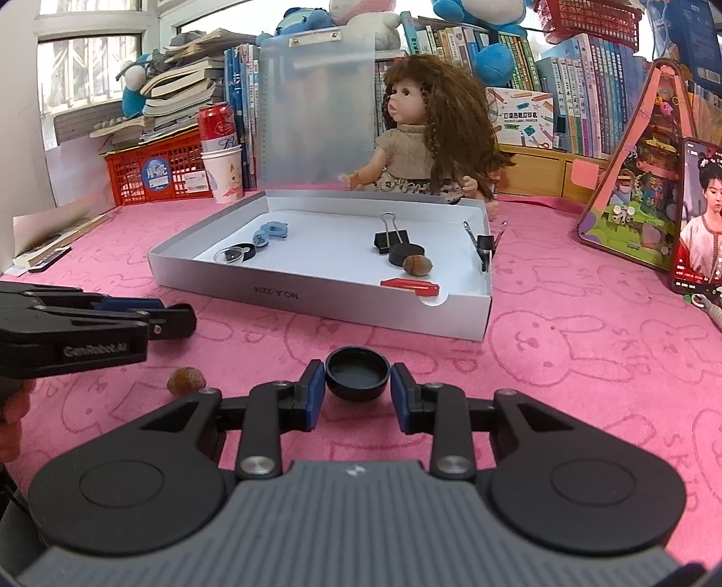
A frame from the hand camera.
the loose brown nut seen at (x=186, y=380) / the point at (x=117, y=107) distance	0.886 m.
the point at (x=590, y=398) / the point at (x=202, y=124) distance	0.627 m.
the point at (x=428, y=117) / the point at (x=638, y=340) distance	0.362 m.
the point at (x=370, y=180) / the point at (x=167, y=368) distance	0.370 m.
